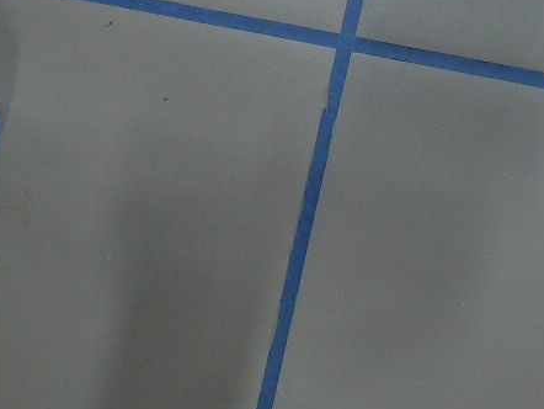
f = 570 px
Could you estimate how far the spot at x=107, y=282 is from the camera?
1) 213 millimeters
2) 381 millimeters
3) 67 millimeters
4) 119 millimeters
Answer: 2
In three-dimensional space, how far apart are the spot at x=107, y=282 and the spot at x=132, y=399?
1) 120 millimeters
2) 79 millimeters
3) 51 millimeters
Answer: 2
Quick sanity check: the spot at x=99, y=150 more than 700 millimeters out from the camera?
1) Yes
2) No
Answer: 2
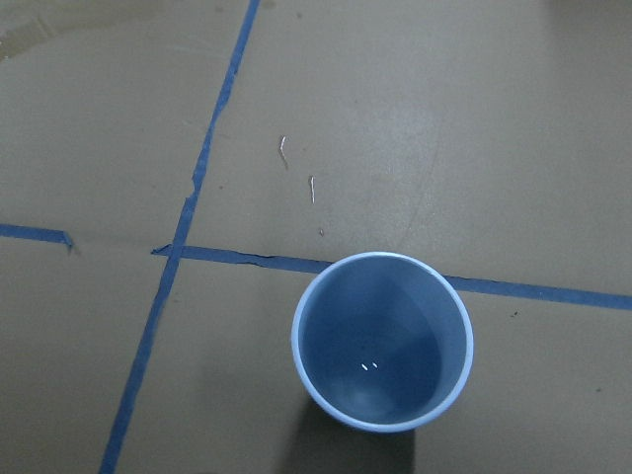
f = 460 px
Could you estimate how far the spot at x=491, y=341 is from the camera?
1) 296 millimeters
2) 194 millimeters
Answer: 1
In three-dimensional space, how far apart are the spot at x=488, y=23 and the spot at x=229, y=286?
1) 337 millimeters
2) 153 millimeters
Answer: 1
Quick sanity check: the spot at x=503, y=187 more than 200 millimeters out from the camera?
1) Yes
2) No
Answer: 1
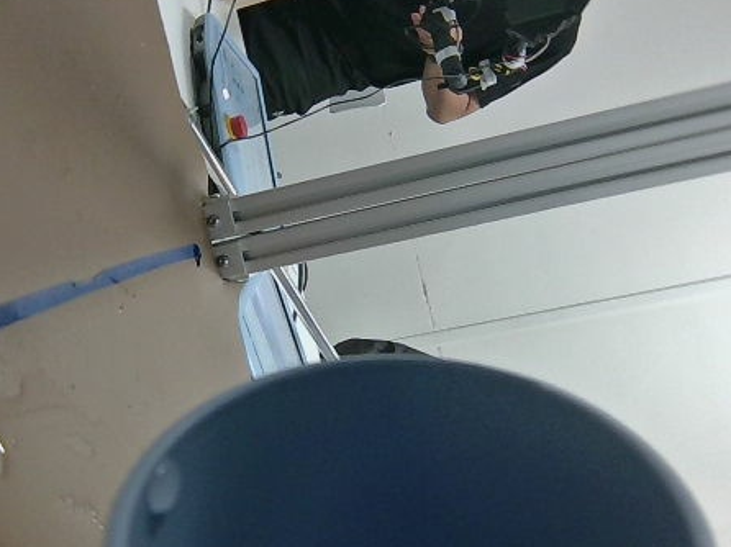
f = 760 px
Could you estimate how far the spot at x=284, y=76 is from the camera?
1) 1083 millimeters
2) 2172 millimeters
3) 3076 millimeters
4) 1533 millimeters
Answer: 4
In three-dimensional space, how far apart are the spot at x=284, y=76 and the spot at x=92, y=48?
1) 1103 millimeters
2) 251 millimeters
3) 526 millimeters
4) 120 millimeters
Answer: 1
Quick sanity check: the spot at x=417, y=22 more than 2000 millimeters out from the camera?
1) Yes
2) No
Answer: 2
